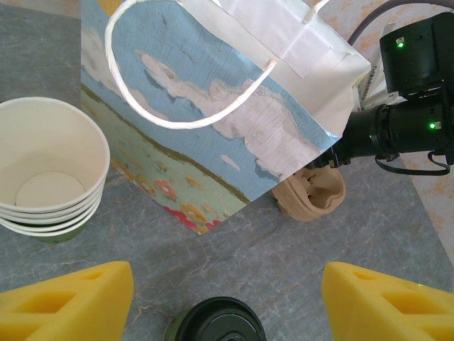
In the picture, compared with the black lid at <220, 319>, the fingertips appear higher.
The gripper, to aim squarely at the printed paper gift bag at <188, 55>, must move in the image up.
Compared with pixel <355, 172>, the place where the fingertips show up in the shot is lower.
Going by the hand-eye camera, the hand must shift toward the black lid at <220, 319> down.
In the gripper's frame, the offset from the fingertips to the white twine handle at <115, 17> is 52 millimeters to the left, 80 millimeters up and 77 millimeters forward.
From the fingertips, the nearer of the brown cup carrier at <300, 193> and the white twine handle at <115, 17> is the white twine handle.
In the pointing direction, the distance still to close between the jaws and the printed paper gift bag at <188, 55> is 133 millimeters.
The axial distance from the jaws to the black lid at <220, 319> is 94 millimeters.
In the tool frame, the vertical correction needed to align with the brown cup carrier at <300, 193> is 129 millimeters down.
